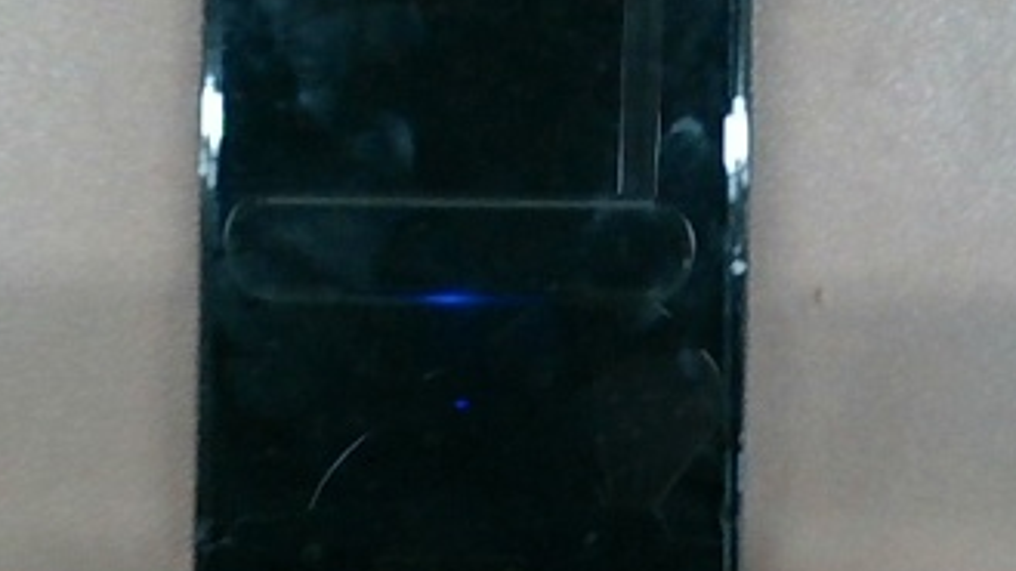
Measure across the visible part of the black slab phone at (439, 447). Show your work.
Physical size: about 7.0 cm
Edges: (203, 444), (740, 452)
Size in pixels = sqrt((740 - 203)^2 + (452 - 444)^2) = 537 px
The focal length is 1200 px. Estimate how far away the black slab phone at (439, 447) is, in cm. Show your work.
Distance = focal length * physical size / size in pixels = 1200 * 7.0 / 537 = 15.6 cm
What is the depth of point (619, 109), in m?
0.155
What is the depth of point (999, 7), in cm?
16.6
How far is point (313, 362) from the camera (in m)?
0.154
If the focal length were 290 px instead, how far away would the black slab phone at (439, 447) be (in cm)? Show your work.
Distance = focal length * physical size / size in pixels = 290 * 7.0 / 537 = 3.8 cm
